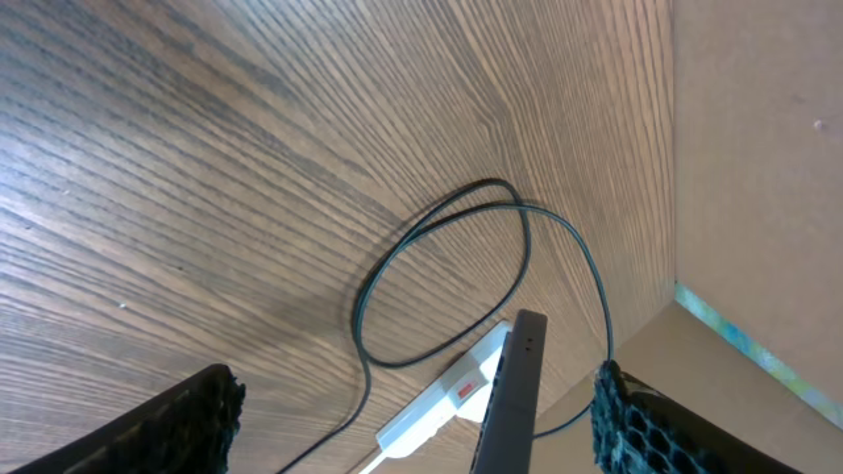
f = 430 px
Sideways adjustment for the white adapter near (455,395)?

For the white adapter near (455,395): 34 millimetres to the right.

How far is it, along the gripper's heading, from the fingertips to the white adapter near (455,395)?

Still 265 millimetres.

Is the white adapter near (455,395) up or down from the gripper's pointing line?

For pointing at the white adapter near (455,395), the required vertical shift in the gripper's frame is down.

